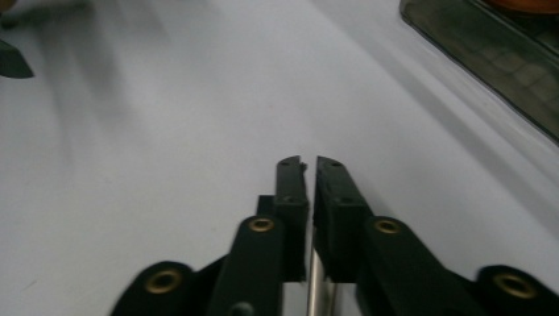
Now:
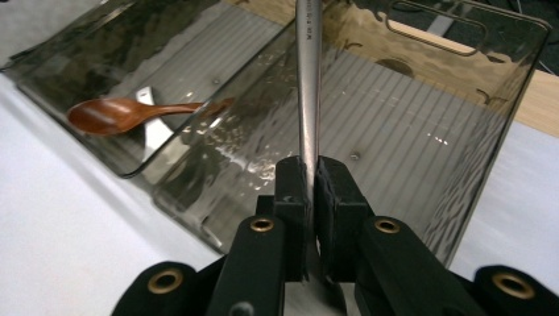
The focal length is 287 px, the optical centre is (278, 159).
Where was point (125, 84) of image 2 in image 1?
out of view
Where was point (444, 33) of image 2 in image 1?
out of view
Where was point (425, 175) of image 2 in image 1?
out of view
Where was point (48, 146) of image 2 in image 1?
[328, 16]
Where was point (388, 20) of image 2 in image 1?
out of view
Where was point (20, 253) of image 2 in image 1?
hidden
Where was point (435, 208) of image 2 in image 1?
out of view
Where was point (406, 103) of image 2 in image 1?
out of view
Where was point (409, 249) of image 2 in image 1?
on the gripper
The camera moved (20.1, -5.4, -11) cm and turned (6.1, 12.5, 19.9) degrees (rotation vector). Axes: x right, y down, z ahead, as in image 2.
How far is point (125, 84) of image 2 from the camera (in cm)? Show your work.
In image 1: out of view, so can't triangulate
Depth ≈ 31.5 cm
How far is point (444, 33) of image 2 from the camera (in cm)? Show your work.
In image 1: out of view, so can't triangulate
Depth ≈ 25.1 cm
